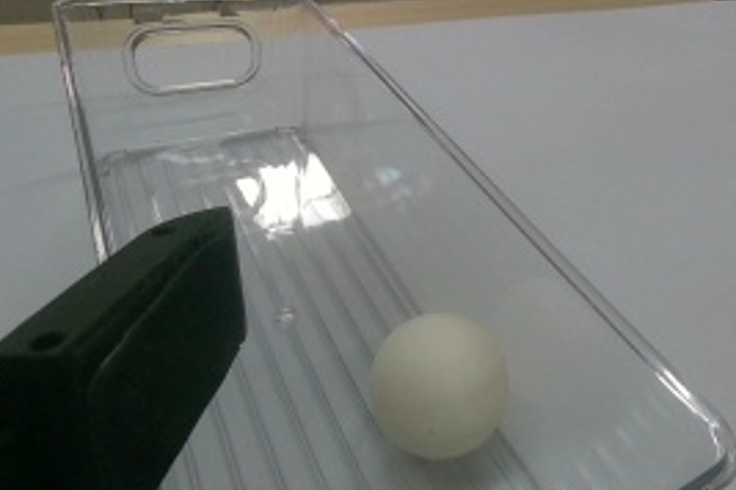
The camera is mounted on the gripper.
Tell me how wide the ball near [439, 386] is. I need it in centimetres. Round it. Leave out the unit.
4
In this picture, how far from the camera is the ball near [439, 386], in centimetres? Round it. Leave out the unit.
16
